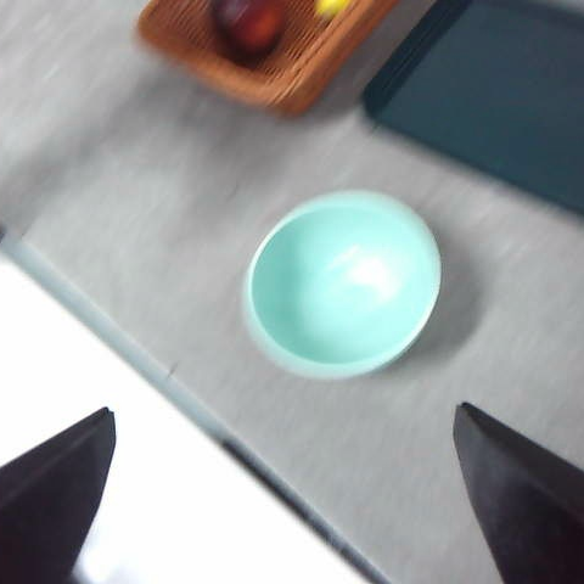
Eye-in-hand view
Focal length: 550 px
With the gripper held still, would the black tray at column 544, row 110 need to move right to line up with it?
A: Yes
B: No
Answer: B
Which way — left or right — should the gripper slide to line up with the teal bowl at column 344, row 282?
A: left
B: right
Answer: B
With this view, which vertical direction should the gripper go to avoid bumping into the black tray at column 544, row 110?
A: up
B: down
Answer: B
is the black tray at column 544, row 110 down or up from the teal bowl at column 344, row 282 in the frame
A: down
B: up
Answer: B
